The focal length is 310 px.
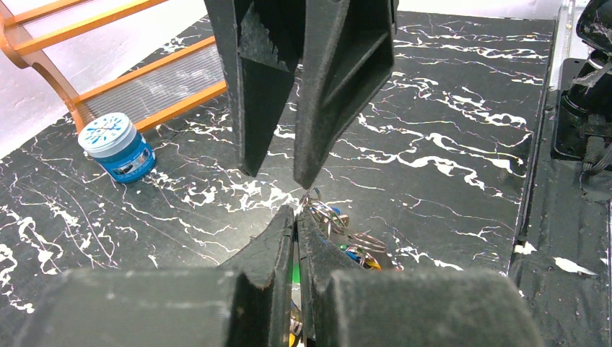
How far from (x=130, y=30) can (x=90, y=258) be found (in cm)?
50.2

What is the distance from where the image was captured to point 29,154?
0.492 m

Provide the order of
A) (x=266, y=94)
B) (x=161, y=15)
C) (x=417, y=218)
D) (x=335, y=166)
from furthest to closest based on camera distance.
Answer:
(x=161, y=15) > (x=335, y=166) > (x=417, y=218) > (x=266, y=94)

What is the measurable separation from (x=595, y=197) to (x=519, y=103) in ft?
0.497

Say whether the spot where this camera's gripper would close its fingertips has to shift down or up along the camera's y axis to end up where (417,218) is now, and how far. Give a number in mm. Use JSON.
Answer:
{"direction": "down", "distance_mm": 25}

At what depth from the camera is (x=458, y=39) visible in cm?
52.1

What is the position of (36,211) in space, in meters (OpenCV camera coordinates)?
(-0.349, 0.046, 0.408)

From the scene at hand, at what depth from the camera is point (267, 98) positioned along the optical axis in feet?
0.513

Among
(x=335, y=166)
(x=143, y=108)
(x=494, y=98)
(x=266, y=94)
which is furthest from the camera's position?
(x=143, y=108)

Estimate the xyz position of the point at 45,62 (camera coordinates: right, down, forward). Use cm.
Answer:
(-37.5, -16.8, 45.3)

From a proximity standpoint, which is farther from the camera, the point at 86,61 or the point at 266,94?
the point at 86,61

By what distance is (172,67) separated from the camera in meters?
0.590

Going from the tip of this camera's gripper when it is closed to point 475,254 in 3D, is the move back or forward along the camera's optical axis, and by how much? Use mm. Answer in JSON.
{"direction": "forward", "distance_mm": 138}

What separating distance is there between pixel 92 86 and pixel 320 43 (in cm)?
62.9

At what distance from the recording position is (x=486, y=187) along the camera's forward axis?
1.086 feet

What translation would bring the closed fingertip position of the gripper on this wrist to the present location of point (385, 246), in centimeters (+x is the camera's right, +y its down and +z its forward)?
(8.5, 5.0, 15.5)

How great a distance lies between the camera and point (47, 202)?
0.416m

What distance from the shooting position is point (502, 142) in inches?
14.43

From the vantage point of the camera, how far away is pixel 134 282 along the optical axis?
3.2cm

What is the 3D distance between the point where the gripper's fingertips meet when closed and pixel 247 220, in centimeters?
21.0

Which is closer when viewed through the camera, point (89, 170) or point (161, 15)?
point (89, 170)

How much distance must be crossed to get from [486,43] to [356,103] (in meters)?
0.479

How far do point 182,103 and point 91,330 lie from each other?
1.626 ft

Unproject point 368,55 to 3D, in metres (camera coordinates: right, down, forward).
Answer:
(0.030, -0.054, 0.138)

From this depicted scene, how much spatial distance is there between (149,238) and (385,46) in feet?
1.061

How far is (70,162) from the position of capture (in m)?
0.464

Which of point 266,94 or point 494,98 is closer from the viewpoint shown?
point 266,94
